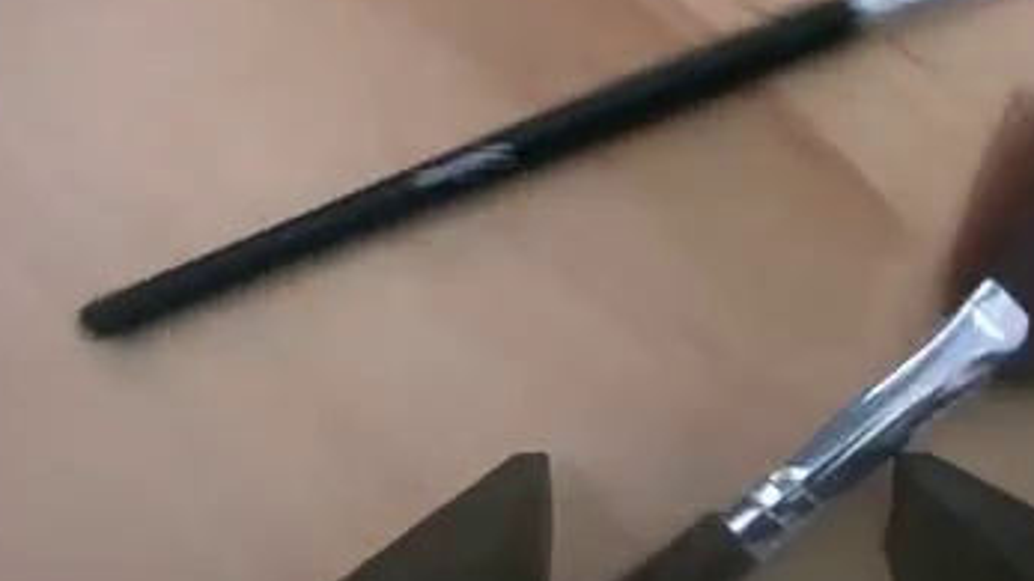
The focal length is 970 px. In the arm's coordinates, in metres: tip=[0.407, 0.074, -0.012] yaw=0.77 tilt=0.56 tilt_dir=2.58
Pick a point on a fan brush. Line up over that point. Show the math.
Fan brush: at (1002, 326)
Spot straight below the gripper: (732, 497)
Error right in the picture ≈ 0.031 m
Error up in the picture ≈ 0.019 m
Picture right, in the arm's axes = (cos(yaw), sin(yaw)) = (cos(0.77), sin(0.77)) = (0.718, 0.696)
Picture up, in the arm's axes = (-sin(yaw), cos(yaw)) = (-0.696, 0.718)
Move = error right × picture right + error up × picture up = 0.031 × (0.718, 0.696) + 0.019 × (-0.696, 0.718) = (0.009, 0.035) m
Goal = tip + move = (0.407, 0.074) + (0.009, 0.035) = (0.416, 0.109) m
Distance to move = √(0.009² + 0.035²) = 0.036 m
Lined up before moving (within 0.02 m)? 0.036 ≥ 0.02, so no
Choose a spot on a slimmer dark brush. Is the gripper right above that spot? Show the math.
Slimmer dark brush: at (585, 102)
Spot straight below the gripper: (732, 497)
Error right in the picture ≈ -0.016 m
Error up in the picture ≈ 0.046 m
Picture right, in the arm's axes = (cos(yaw), sin(yaw)) = (cos(0.77), sin(0.77)) = (0.718, 0.696)
Picture up, in the arm's axes = (-sin(yaw), cos(yaw)) = (-0.696, 0.718)
Move = error right × picture right + error up × picture up = -0.016 × (0.718, 0.696) + 0.046 × (-0.696, 0.718) = (-0.044, 0.022) m
Goal = tip + move = (0.407, 0.074) + (-0.044, 0.022) = (0.363, 0.096) m
Distance to move = √((-0.044)² + 0.022²) = 0.049 m
Lined up (within 0.02 m)? 0.049 ≥ 0.02, so no
